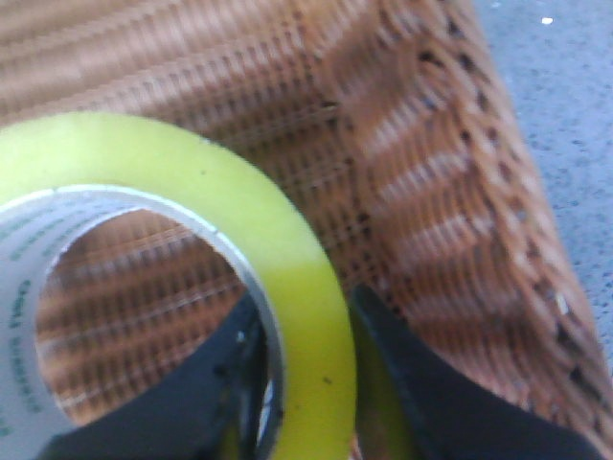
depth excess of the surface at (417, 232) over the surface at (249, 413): 6.9 centimeters
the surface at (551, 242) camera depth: 12.0 centimeters
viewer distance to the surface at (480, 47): 12.5 centimeters
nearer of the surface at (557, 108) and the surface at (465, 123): The surface at (465, 123)
